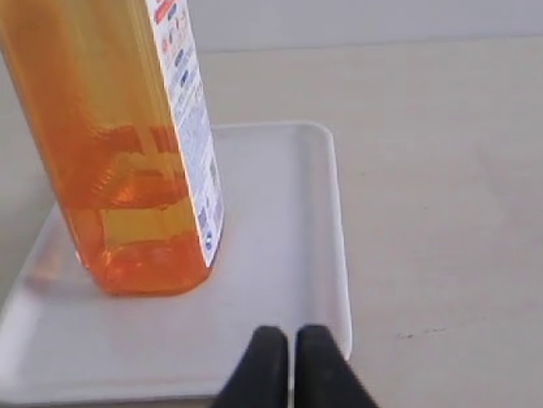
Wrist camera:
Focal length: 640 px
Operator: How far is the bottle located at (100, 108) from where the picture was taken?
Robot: Approximately 31.2 cm
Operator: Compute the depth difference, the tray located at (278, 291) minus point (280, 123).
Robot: Approximately -14.5 cm
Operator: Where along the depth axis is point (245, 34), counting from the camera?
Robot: Approximately 64.9 cm
